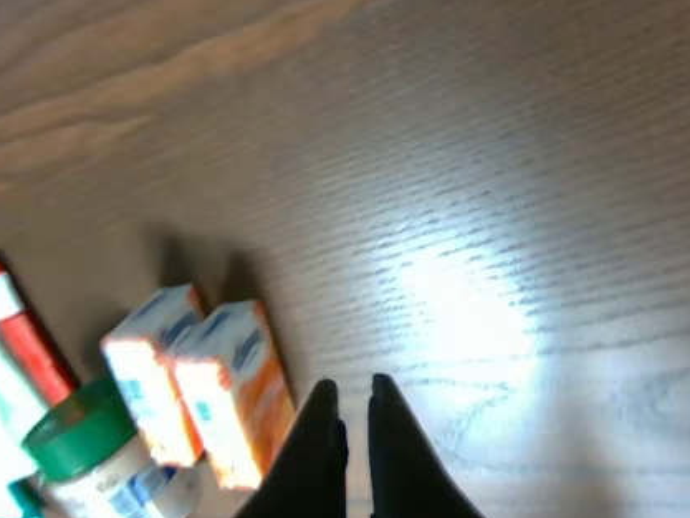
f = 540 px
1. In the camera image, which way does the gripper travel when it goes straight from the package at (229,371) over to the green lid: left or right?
Left.
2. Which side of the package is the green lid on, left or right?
Left.
